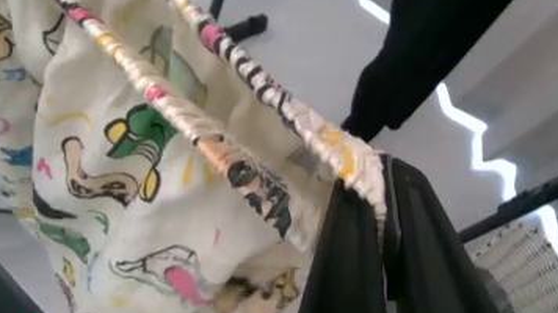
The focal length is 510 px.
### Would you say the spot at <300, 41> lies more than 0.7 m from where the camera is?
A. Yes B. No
A. Yes

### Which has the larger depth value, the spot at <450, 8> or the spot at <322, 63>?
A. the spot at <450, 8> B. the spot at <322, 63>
B. the spot at <322, 63>

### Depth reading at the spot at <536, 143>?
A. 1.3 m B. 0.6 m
A. 1.3 m

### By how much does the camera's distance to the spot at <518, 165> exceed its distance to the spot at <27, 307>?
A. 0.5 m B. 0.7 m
B. 0.7 m

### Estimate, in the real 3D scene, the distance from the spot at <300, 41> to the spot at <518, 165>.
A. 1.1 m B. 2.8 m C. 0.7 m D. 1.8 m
C. 0.7 m

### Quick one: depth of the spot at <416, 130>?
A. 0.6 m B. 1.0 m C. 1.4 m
C. 1.4 m

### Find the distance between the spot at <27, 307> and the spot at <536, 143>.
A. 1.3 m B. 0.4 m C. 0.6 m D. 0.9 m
A. 1.3 m

